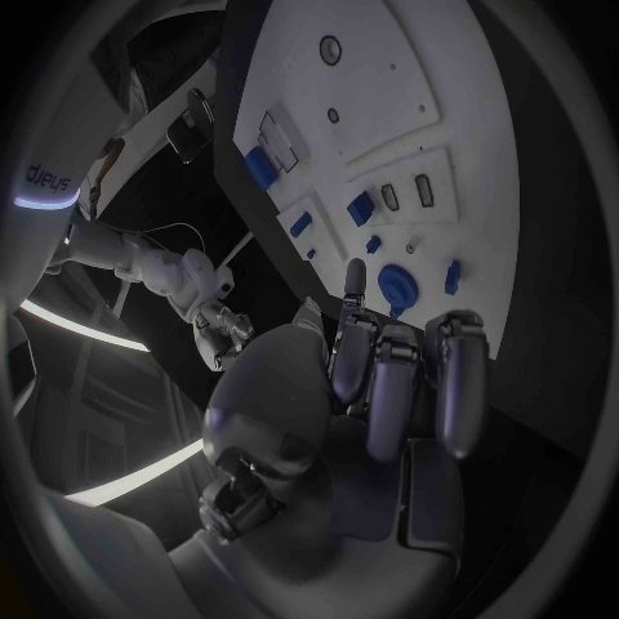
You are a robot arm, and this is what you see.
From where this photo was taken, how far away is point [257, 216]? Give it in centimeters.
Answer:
48.1 centimeters
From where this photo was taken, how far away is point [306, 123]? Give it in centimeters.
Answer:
14.9 centimeters
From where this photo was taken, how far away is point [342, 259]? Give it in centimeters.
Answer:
26.7 centimeters
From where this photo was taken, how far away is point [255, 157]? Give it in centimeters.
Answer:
23.1 centimeters
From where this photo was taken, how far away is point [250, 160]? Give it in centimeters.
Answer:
23.0 centimeters
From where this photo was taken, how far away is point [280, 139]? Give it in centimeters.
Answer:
16.9 centimeters
